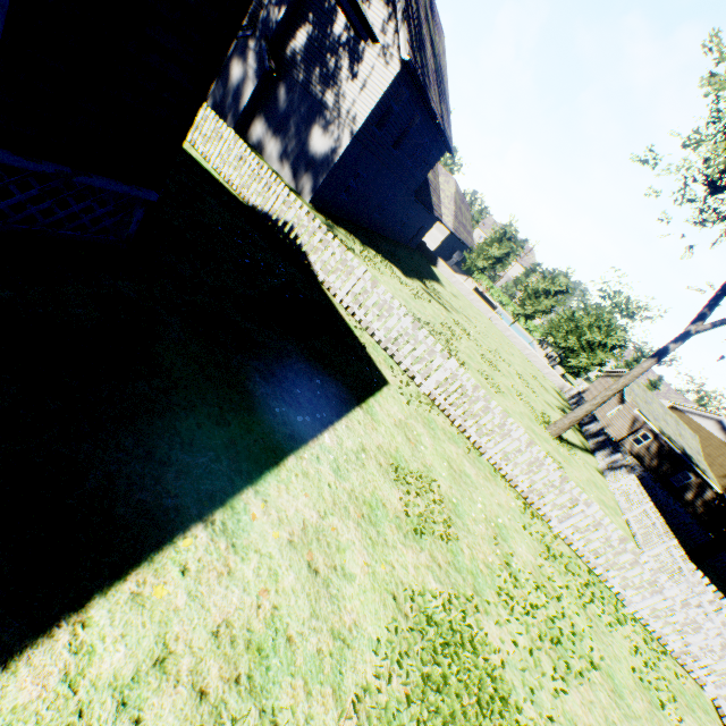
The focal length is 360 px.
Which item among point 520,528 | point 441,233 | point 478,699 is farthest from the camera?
point 441,233

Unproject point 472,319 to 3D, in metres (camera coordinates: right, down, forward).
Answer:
(8.42, -3.36, 27.91)

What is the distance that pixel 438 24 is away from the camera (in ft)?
69.6

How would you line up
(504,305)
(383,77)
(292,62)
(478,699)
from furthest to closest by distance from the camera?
(504,305) > (292,62) > (383,77) > (478,699)

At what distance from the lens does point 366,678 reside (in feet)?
12.0

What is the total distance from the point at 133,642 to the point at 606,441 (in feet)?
82.3

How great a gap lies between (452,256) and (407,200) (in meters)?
28.8

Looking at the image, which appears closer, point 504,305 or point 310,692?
point 310,692

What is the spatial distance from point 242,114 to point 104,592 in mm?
20168

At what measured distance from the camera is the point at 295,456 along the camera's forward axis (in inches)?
202

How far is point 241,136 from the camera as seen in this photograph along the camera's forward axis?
17.7 m

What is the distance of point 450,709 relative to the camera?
4023mm

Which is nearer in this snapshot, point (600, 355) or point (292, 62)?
point (292, 62)

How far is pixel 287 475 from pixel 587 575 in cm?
861

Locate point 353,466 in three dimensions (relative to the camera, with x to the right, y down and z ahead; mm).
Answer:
(-155, 1669, 5836)

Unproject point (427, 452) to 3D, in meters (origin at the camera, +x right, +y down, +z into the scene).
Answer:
(1.39, 1.93, 7.87)

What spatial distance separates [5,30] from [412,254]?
29.4 m

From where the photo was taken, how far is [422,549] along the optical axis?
5559 mm

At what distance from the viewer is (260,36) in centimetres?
1611

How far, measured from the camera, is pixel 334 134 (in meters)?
16.2

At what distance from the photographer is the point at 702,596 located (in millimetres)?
10586

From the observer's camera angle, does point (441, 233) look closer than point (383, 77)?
No

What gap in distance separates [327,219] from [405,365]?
1063cm
